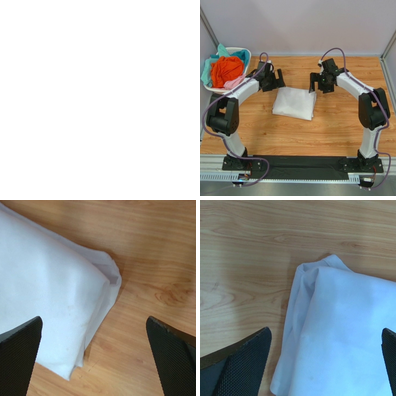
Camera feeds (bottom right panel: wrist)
Query: For the next grasp on the white t-shirt at pixel <365, 346>, shift left or shift right? Use a full sentence.
Result: The white t-shirt at pixel <365, 346> is positioned to the gripper's right.
Query: How much farther forward along the approach axis is the white t-shirt at pixel <365, 346> than the fingertips? Measure in cm. Use a full sentence.
Result: Depth-wise, along the approach, the white t-shirt at pixel <365, 346> lies in front of the fingers by 2.9 cm.
